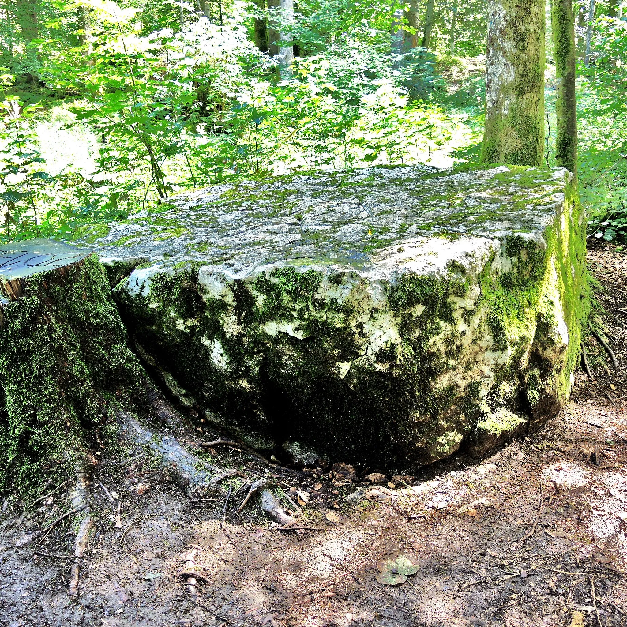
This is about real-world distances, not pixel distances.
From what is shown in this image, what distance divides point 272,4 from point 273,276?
44.8ft

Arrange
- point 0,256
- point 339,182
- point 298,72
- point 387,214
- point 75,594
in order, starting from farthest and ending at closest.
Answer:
1. point 298,72
2. point 339,182
3. point 387,214
4. point 0,256
5. point 75,594

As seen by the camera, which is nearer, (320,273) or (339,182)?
(320,273)

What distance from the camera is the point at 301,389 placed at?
2.56 meters

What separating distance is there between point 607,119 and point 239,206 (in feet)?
32.2

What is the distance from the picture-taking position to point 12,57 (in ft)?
50.0

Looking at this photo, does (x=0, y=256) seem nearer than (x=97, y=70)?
Yes

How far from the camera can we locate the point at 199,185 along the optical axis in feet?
20.7

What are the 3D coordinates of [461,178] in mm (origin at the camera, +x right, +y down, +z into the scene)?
(1231, -1123, 3801)

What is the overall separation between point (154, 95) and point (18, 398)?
5299mm

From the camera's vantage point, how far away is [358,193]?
372cm

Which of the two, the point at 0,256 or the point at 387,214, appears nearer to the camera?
the point at 0,256

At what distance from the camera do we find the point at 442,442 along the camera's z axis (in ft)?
8.30

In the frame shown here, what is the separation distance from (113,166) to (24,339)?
4806 millimetres

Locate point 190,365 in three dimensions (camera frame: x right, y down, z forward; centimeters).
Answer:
(-75, 32, 277)

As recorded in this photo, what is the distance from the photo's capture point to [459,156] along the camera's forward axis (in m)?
5.74

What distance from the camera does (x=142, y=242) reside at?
3.23m

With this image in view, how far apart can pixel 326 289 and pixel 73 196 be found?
6.37 m

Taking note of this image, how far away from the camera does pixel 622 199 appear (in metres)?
5.73

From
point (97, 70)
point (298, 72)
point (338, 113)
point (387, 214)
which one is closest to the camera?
point (387, 214)

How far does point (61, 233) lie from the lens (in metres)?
4.64

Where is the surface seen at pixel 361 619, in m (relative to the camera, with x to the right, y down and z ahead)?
(0.18, 1.14, 1.69)

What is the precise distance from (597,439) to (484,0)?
21089 millimetres
